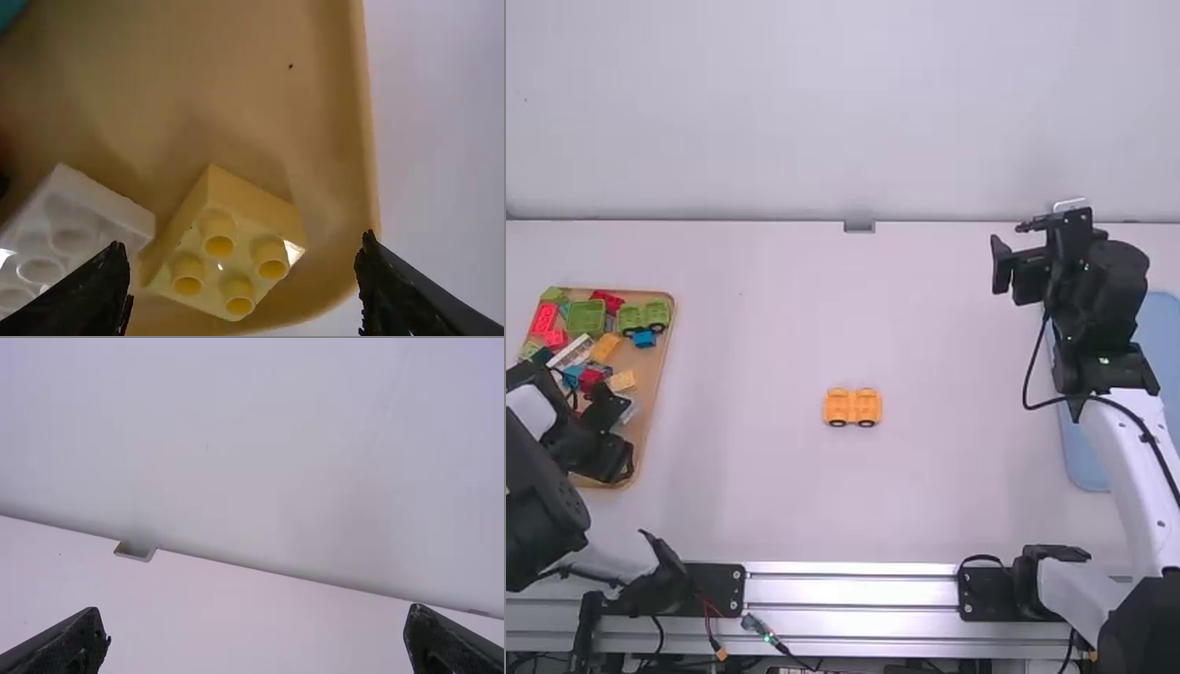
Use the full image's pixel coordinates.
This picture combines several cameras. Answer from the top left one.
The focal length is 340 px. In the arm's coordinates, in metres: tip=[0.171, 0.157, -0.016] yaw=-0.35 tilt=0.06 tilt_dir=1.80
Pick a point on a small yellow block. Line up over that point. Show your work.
Small yellow block: pixel (242, 247)
Going straight down, the gripper lands at: (238, 261)
Error right in the image ≈ 0.001 m
Error up in the image ≈ 0.005 m
Image right, in the arm's axes = (cos(yaw), sin(yaw)) = (cos(-0.35), sin(-0.35)) = (0.939, -0.343)
Image up, in the arm's axes = (-sin(yaw), cos(yaw)) = (0.343, 0.939)
Move = error right × image right + error up × image up = 0.001 × (0.939, -0.343) + 0.005 × (0.343, 0.939) = (0.003, 0.004) m
Goal = tip + move = (0.171, 0.157) + (0.003, 0.004) = (0.174, 0.161) m
Distance to move = √(0.003² + 0.004²) = 0.005 m
Already lined up (within 0.02 m)? 0.005 < 0.02, so yes
